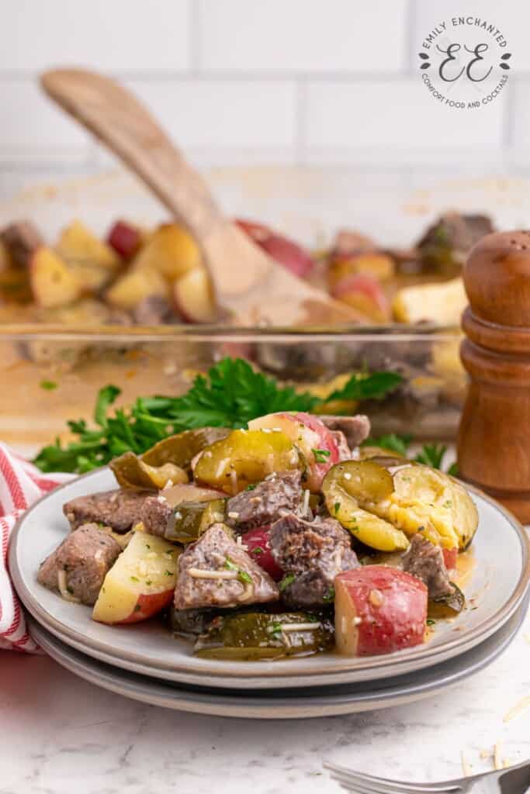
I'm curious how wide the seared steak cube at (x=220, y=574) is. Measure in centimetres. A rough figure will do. 4 cm.
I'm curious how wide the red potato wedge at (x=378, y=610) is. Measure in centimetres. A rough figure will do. 3 cm.
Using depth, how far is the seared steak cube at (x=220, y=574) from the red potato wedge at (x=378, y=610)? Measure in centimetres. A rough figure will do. 6 cm.
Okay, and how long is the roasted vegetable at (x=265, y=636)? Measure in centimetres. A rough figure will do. 5 cm.
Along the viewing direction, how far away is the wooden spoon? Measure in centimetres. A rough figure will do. 120 cm.
